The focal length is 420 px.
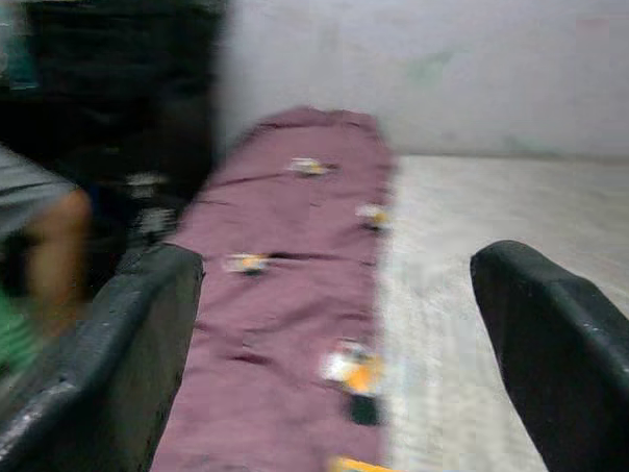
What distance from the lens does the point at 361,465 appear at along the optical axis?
16.62 inches

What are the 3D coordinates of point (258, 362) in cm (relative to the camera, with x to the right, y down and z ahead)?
(-7.2, 16.2, 55.0)

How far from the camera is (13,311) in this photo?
1009 millimetres

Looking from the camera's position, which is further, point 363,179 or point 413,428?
point 363,179

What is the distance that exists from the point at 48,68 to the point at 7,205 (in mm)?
382

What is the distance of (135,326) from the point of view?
65mm

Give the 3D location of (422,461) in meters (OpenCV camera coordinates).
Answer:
(0.113, 0.236, 0.450)

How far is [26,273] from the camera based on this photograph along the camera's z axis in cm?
99.0

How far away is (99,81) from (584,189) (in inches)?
47.88

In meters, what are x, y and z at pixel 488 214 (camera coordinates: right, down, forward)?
(0.389, -0.049, 0.956)

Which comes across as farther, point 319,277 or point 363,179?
point 363,179

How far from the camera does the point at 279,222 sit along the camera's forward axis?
89.8 cm

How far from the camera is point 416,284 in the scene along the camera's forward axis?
2.393ft

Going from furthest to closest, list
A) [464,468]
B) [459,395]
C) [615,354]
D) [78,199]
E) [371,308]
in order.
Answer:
1. [78,199]
2. [371,308]
3. [459,395]
4. [464,468]
5. [615,354]

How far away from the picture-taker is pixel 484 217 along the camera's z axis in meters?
0.94

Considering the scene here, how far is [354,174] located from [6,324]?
2.952ft

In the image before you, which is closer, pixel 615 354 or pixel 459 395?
pixel 615 354

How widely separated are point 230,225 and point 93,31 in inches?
22.49

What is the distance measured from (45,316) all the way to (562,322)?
1.16 metres

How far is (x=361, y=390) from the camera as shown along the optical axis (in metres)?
0.51

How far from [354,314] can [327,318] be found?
0.04m

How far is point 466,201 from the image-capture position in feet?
3.33

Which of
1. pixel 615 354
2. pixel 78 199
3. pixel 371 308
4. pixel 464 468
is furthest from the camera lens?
pixel 78 199
